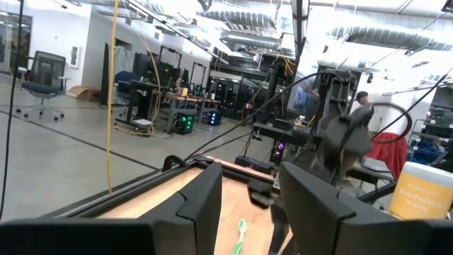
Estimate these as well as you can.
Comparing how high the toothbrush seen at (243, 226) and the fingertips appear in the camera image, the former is lower.
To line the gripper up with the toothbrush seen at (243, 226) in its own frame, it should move 0.9 in right and 12.6 in down.
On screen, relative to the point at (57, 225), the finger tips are higher.
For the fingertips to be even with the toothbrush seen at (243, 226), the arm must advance 12.2 in.
